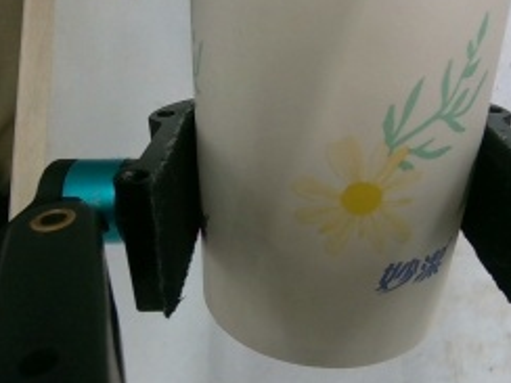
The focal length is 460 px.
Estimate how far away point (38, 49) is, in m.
0.191
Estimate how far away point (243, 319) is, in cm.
7.9
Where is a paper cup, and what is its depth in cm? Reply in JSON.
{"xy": [338, 116], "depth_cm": 6.0}
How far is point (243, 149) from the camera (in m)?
0.066
